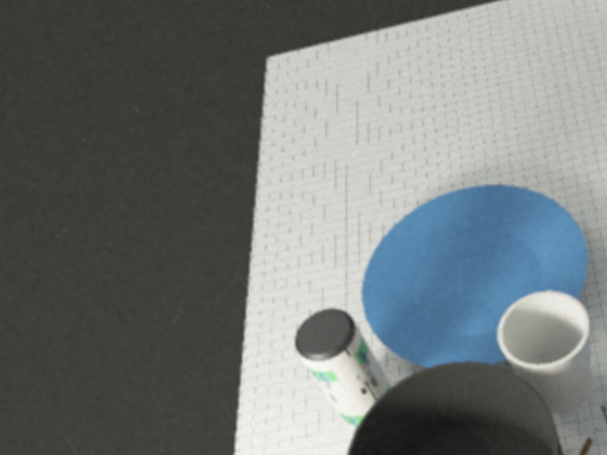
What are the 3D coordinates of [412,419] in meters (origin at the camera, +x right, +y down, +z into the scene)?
(0.092, 0.164, 0.856)

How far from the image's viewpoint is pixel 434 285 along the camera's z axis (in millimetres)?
997

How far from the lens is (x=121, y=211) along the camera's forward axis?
8.381ft

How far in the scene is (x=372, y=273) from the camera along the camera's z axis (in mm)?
1018

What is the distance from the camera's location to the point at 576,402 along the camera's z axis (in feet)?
2.77

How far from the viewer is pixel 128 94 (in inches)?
112.92

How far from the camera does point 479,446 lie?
2.824 feet

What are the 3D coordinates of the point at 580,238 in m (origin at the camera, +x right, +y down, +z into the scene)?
(0.265, 0.010, 0.947)

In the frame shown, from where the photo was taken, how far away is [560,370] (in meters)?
0.79

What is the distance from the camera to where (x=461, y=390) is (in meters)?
0.84

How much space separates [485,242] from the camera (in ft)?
3.31
